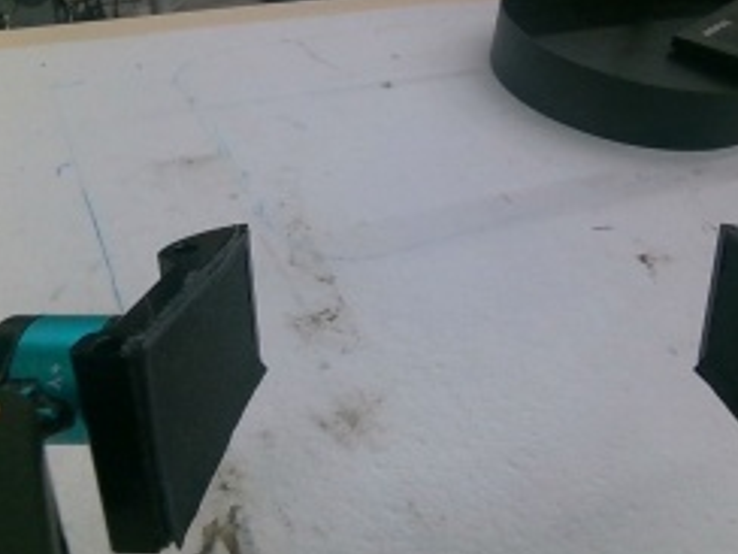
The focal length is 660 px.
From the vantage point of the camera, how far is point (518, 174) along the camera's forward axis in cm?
27.3

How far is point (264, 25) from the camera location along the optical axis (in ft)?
1.256

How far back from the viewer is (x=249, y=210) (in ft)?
0.792

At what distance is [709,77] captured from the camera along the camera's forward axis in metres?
0.366

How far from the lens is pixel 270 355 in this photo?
189 millimetres

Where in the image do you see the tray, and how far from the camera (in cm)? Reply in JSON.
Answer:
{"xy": [627, 125], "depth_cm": 29.1}

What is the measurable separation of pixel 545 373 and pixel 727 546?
62 millimetres

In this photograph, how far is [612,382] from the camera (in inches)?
7.36

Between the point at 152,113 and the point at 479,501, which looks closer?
the point at 479,501

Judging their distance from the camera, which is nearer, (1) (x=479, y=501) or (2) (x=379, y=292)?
(1) (x=479, y=501)

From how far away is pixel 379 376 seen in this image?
18.5cm

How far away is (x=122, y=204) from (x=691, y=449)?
201 millimetres

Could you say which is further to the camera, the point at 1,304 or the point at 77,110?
the point at 77,110

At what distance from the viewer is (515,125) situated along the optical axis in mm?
308

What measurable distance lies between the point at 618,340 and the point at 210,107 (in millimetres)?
204

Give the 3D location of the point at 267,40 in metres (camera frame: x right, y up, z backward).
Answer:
(-0.055, 0.131, -0.365)

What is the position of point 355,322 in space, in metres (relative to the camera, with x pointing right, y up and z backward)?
(-0.004, -0.014, -0.201)

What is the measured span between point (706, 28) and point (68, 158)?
369 mm
